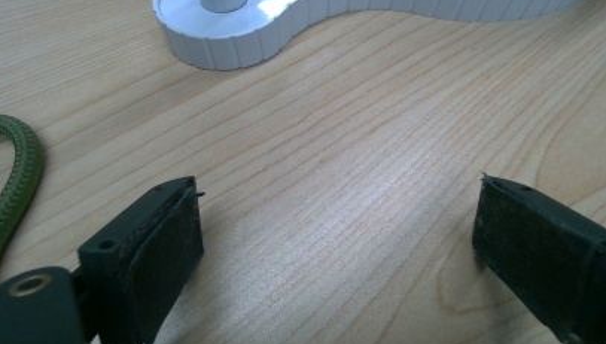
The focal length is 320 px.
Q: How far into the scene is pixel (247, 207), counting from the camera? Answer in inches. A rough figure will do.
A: roughly 4 in
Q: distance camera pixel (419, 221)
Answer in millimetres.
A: roughly 101 mm
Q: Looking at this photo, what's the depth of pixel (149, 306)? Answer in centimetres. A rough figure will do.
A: roughly 6 cm
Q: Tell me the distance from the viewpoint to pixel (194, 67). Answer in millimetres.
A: roughly 134 mm
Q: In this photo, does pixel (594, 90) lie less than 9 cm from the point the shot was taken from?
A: nope
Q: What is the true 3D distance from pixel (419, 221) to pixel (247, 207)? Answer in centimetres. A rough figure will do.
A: roughly 5 cm
